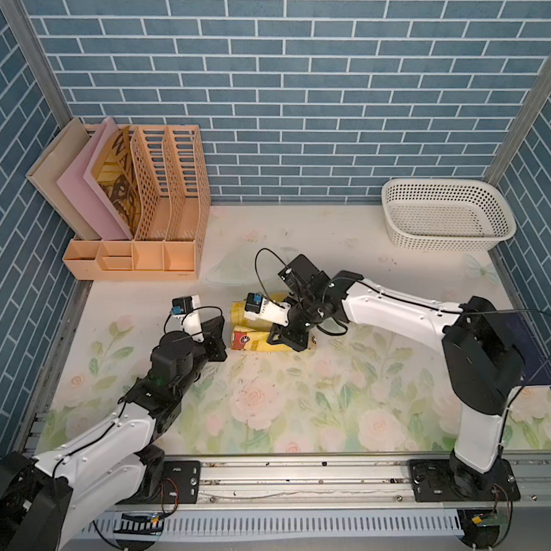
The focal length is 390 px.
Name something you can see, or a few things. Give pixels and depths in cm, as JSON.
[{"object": "white perforated plastic basket", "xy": [421, 216], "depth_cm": 120.0}, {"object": "pink board", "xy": [77, 181], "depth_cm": 92.2}, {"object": "yellow black patterned book", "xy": [115, 171], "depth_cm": 100.6}, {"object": "beige board", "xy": [45, 174], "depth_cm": 88.3}, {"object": "orange plastic file organizer", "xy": [171, 240], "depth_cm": 108.3}]
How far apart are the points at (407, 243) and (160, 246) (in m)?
0.668
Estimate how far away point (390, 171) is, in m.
1.175
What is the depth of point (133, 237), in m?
1.038
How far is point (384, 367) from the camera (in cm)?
90.3
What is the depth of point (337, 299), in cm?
63.3
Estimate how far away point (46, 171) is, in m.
0.890
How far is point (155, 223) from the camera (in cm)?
118.0
